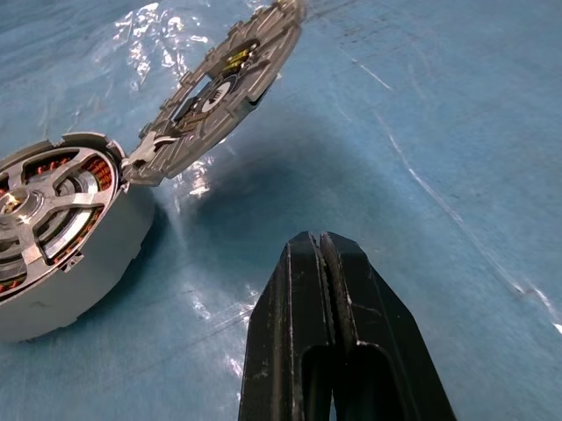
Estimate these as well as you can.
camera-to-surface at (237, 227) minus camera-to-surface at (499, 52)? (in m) Approx. -0.04m.
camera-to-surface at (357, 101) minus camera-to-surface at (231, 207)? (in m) Approx. 0.03m.
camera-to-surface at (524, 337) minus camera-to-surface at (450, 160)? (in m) Approx. -0.05m.
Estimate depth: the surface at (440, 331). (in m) Approx. 0.12m.
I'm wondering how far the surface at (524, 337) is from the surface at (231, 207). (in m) Approx. 0.13m.
